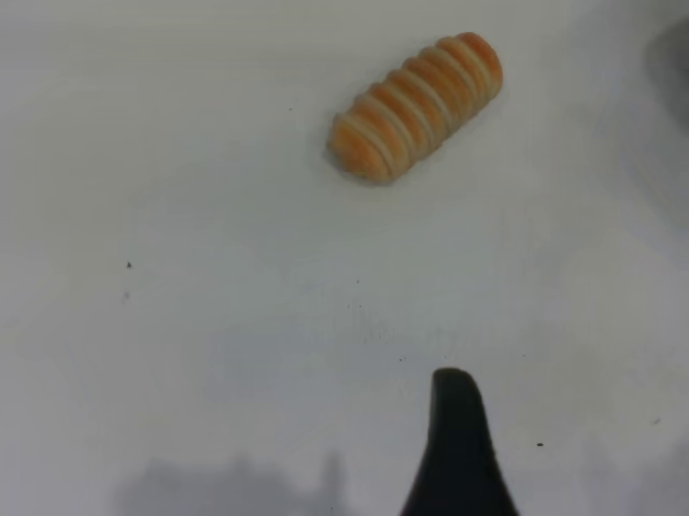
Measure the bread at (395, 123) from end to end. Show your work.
True span ≈ 14.2 cm
Edges: (343, 164), (492, 49)
Span in pixels = √((492 − 343)² + (164 − 49)²) = 188 px
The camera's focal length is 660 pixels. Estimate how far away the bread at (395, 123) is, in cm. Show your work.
Distance from the camera = focal length × true span / span in pixels = 660 × 14.2 / 188 = 49.9 cm
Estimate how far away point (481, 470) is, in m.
0.091
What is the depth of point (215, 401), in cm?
41.7
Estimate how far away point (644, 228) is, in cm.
50.1
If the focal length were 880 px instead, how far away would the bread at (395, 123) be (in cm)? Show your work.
Distance from the camera = focal length × true span / span in pixels = 880 × 14.2 / 188 = 66.5 cm
